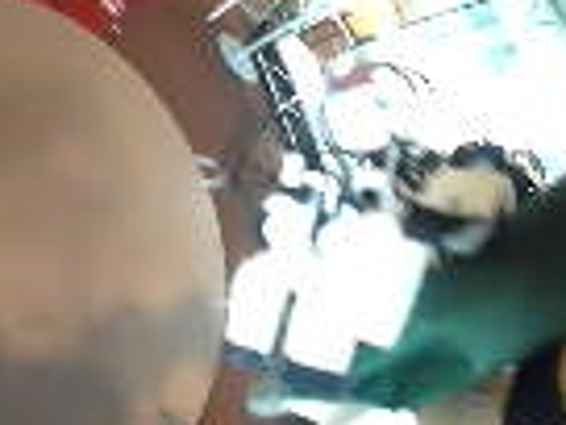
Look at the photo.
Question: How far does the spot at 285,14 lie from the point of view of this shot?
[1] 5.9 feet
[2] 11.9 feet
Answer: [2] 11.9 feet

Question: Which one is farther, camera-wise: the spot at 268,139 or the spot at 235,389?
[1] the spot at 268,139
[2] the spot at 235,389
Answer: [1] the spot at 268,139

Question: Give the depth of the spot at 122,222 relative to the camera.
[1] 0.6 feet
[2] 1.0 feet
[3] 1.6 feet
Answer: [3] 1.6 feet

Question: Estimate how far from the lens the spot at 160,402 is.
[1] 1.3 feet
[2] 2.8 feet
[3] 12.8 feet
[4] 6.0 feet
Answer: [1] 1.3 feet

